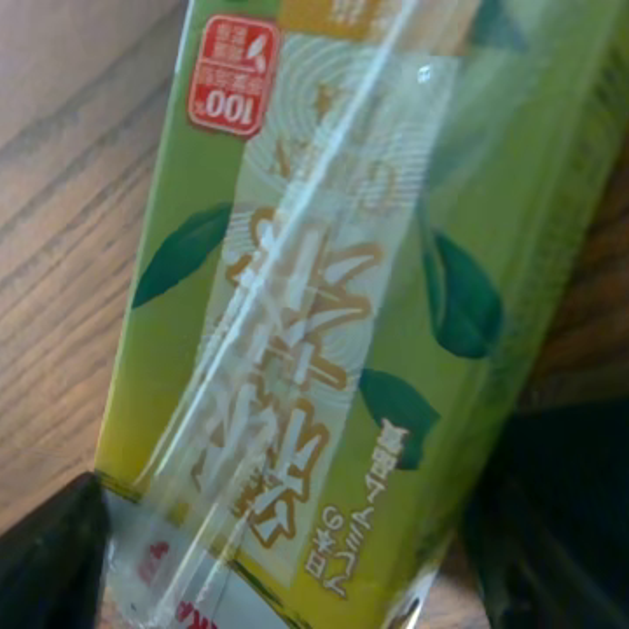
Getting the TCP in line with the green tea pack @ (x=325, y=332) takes 0.5 cm to the right and 3.8 cm up.
